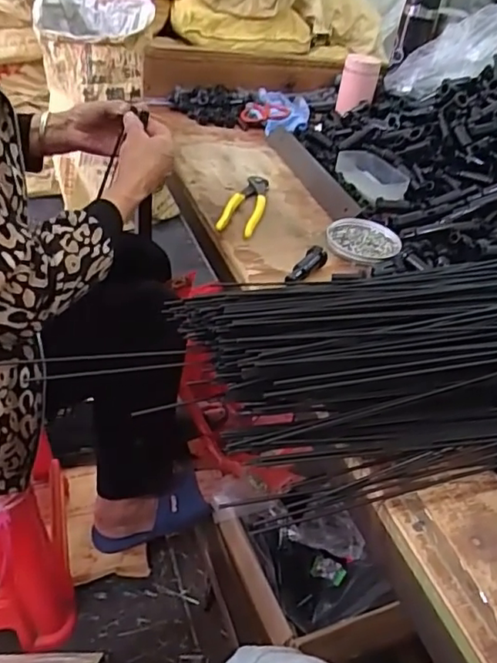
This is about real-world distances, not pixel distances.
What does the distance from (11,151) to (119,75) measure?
49.58 inches

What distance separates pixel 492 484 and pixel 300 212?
1.490 ft

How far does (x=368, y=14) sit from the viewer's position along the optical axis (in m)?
2.076

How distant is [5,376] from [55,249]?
16.8 centimetres

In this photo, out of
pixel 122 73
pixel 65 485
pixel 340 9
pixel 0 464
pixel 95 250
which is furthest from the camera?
pixel 340 9

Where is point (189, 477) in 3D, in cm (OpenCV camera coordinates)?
(-10.5, 26.3, 103.7)

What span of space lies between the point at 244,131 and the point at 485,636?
85.9cm

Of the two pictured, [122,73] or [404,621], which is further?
[122,73]

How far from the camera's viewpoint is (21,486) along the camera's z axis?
77.6 cm

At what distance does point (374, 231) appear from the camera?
0.732 metres

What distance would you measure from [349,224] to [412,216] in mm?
91

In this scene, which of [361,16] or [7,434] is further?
[361,16]

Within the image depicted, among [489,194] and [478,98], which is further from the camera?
[478,98]

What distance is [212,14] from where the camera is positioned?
1.918 m

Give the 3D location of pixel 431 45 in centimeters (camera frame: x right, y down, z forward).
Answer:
(32.4, -50.3, 104.1)

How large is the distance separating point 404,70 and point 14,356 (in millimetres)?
844

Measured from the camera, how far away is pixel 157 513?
0.989 meters

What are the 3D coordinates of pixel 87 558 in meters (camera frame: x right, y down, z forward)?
(-0.310, 0.438, 1.105)

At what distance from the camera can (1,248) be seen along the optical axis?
0.555m

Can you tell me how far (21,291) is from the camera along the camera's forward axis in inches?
22.55

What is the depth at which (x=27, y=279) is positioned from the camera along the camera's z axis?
1.881ft

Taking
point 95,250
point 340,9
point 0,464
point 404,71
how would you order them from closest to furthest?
point 95,250, point 0,464, point 404,71, point 340,9

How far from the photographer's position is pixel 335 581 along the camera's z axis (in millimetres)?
926
